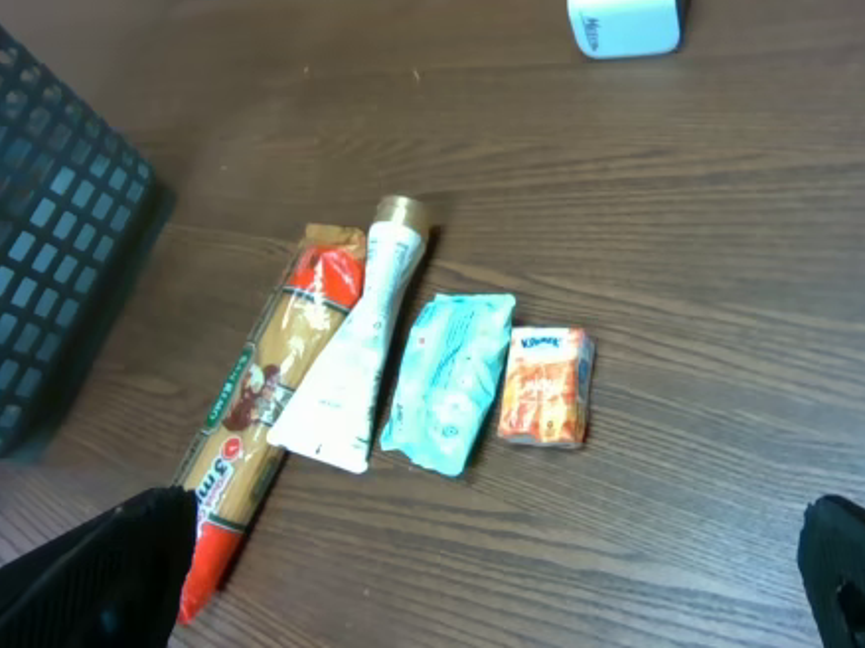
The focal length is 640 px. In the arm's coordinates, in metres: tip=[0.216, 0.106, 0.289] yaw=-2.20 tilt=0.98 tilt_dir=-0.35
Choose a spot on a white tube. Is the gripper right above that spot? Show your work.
White tube: at (320, 429)
Spot straight below the gripper: (715, 605)
Offset right in the picture ≈ -0.258 m
Offset up in the picture ≈ 0.116 m
Picture right, in the arm's axes = (cos(yaw), sin(yaw)) = (cos(-2.20), sin(-2.20)) = (-0.589, -0.808)
Picture up, in the arm's axes = (-sin(yaw), cos(yaw)) = (0.808, -0.589)
Move = offset right × picture right + offset up × picture up = -0.258 × (-0.589, -0.808) + 0.116 × (0.808, -0.589) = (0.246, 0.140) m
New position = tip + move = (0.216, 0.106) + (0.246, 0.140) = (0.462, 0.246) m
Length of the move = √(0.246² + 0.140²) = 0.283 m
Lined up (within 0.02 m)? 0.283 ≥ 0.02, so no
